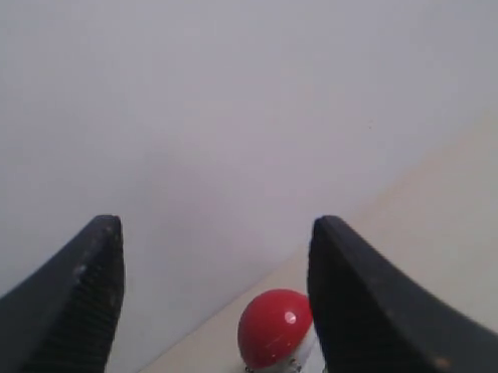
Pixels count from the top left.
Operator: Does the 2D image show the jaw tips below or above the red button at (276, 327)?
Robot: above
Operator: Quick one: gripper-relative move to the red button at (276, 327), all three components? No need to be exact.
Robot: 60 mm to the right, 273 mm down, 261 mm forward
